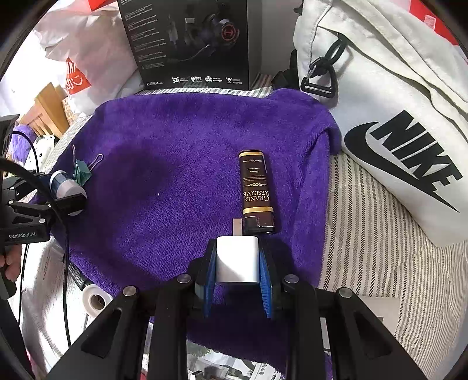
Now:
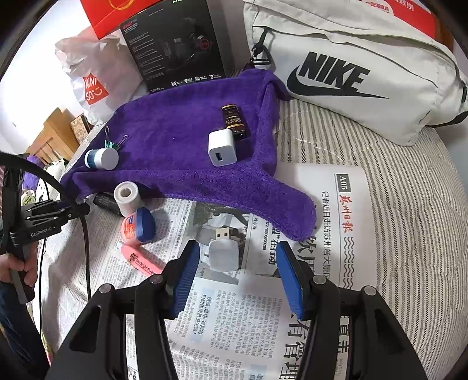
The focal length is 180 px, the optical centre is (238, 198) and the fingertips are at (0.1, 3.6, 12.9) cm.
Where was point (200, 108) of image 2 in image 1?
[206, 138]
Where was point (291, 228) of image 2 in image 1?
out of view
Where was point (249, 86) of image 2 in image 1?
[287, 121]
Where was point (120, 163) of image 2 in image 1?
[87, 205]
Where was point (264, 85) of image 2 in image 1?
[315, 133]
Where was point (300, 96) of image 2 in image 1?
[357, 158]
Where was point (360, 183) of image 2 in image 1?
[390, 324]
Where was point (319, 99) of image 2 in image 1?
[382, 176]
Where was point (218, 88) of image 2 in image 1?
[238, 110]
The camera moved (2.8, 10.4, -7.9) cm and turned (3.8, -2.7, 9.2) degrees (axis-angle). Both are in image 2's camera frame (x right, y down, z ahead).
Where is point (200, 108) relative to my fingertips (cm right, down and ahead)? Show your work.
Same point in image 1: (206, 138)
Lens distortion: too large to triangulate
Estimated depth ≈ 26.7 cm
Right of the camera ≈ -6.2 cm
Down from the camera ≈ -14.9 cm
From the fingertips = (right, down, depth) − fingertips = (-6.2, -14.9, 26.7) − (0.1, 3.6, 12.9) = (-6.3, -18.5, 13.8) cm
Would the fingertips close on that exact spot? no
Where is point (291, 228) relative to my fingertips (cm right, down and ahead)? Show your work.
Same point in image 1: out of view, so can't triangulate
Estimated depth ≈ 13.4 cm
Right of the camera ≈ 4.1 cm
Down from the camera ≈ 2.3 cm
From the fingertips = (right, down, depth) − fingertips = (4.1, 2.3, 13.4) − (0.1, 3.6, 12.9) = (4.0, -1.3, 0.5) cm
Would the fingertips close on that exact spot? maybe
